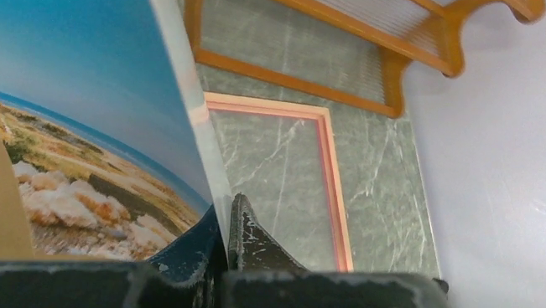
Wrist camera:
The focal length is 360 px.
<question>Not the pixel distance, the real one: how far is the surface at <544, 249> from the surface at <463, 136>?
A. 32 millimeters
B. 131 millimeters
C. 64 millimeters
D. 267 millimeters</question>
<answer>D.</answer>
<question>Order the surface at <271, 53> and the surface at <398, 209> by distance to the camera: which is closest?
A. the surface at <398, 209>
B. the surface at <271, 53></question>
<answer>B.</answer>
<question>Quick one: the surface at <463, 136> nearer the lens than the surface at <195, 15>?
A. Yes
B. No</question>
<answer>B.</answer>
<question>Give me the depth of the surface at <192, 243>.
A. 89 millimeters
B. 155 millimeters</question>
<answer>A.</answer>
